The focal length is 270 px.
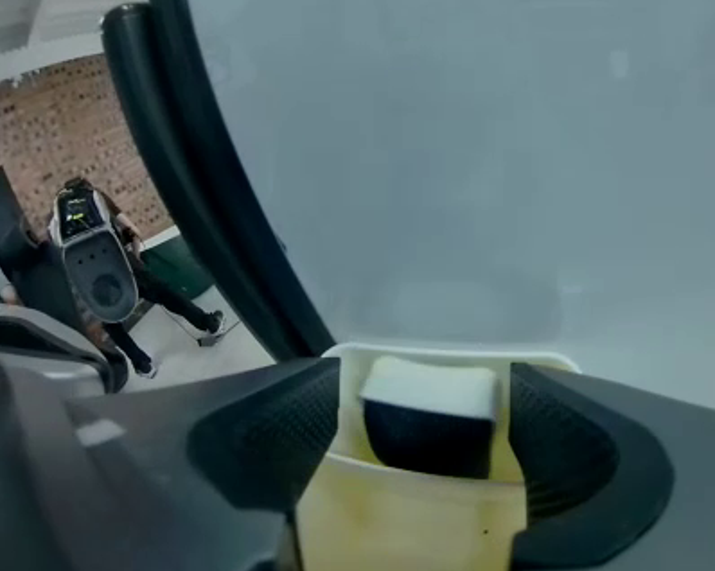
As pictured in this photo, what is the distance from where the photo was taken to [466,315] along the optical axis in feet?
0.34

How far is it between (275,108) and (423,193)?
0.05 metres

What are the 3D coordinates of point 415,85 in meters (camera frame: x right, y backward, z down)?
(0.013, -0.056, -0.050)

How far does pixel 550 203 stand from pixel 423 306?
6.1 cm

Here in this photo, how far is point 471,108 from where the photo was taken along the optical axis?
55 millimetres

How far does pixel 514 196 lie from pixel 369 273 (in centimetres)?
5.9

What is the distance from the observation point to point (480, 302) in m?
0.10

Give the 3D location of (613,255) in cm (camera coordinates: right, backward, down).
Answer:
(8.6, -6.7, -0.6)

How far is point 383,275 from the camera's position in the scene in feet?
0.34

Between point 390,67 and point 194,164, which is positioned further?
point 194,164

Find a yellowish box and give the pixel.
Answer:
[408, 539]

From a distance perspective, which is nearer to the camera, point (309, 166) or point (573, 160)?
point (573, 160)

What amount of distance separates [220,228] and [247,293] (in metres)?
0.03

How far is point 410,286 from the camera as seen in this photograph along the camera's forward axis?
0.10m

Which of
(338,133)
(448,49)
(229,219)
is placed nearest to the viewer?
(448,49)

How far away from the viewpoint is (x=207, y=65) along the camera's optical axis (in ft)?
0.22

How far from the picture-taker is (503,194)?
0.221ft

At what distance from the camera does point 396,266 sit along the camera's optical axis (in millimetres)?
98

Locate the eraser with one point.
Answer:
(430, 421)
